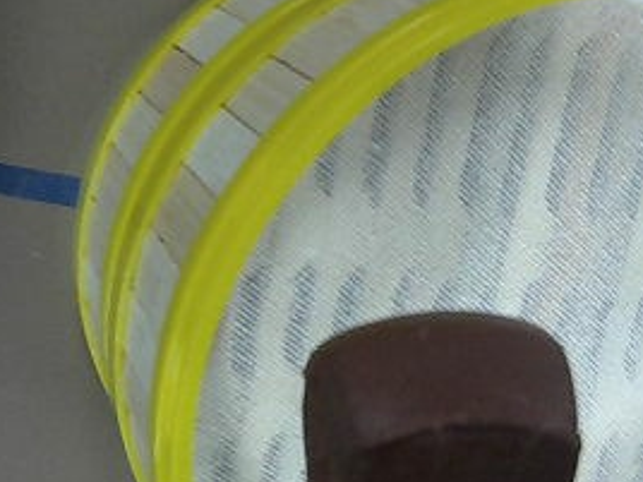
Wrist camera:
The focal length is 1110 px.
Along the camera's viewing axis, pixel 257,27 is 30 cm out.
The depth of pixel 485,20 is 25 cm.
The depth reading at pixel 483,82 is 29 cm.
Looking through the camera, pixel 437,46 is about 25 cm away.
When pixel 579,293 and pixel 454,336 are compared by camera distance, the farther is pixel 579,293.
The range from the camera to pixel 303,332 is 29 cm.
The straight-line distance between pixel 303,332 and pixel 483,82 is 8 cm.
